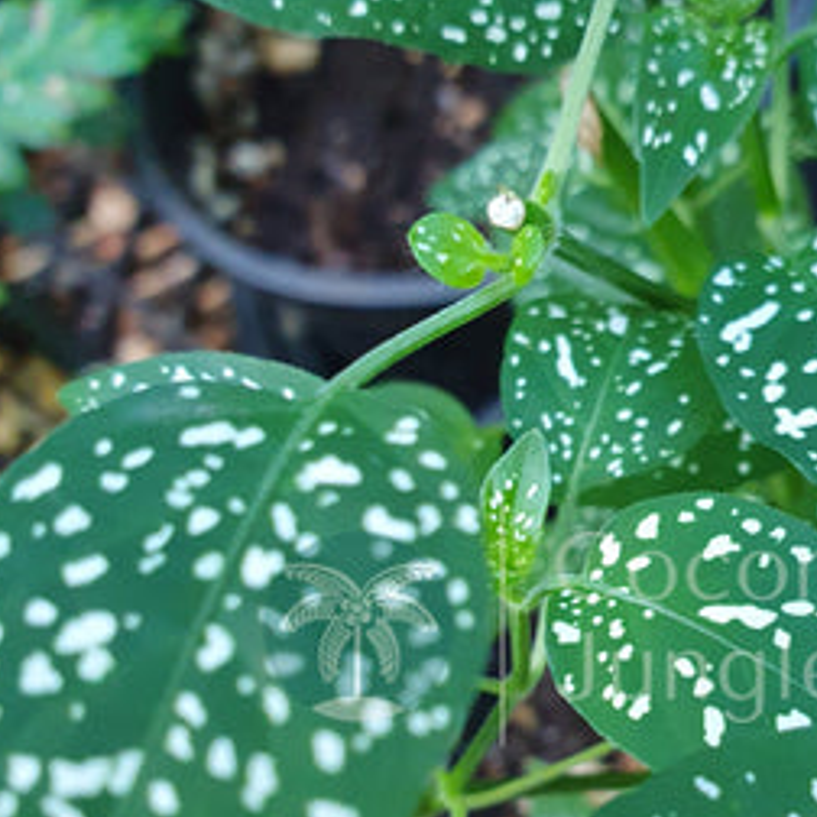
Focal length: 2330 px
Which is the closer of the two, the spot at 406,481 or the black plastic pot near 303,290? the spot at 406,481
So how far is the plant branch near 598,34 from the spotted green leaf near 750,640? 0.091m
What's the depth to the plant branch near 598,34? 0.339m
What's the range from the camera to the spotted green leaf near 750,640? 0.333m
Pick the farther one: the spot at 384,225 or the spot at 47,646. the spot at 384,225
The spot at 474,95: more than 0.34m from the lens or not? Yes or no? yes
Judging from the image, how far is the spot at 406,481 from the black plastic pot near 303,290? 0.335m
